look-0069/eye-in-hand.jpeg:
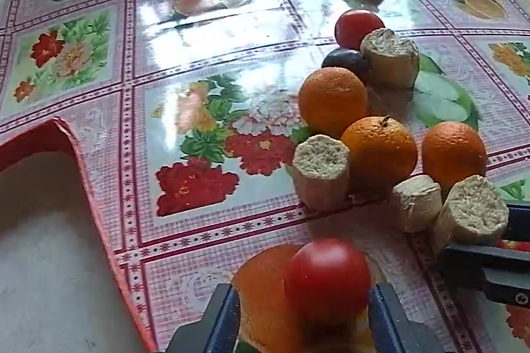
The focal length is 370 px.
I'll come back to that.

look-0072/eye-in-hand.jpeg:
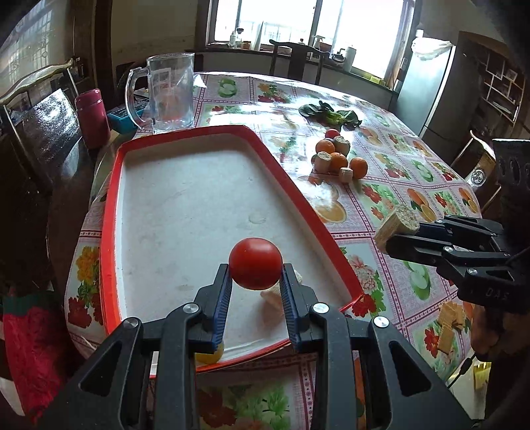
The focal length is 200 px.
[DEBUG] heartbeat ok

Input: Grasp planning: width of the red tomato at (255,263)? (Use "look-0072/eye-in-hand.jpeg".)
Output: I'd put it at 3.0 centimetres.
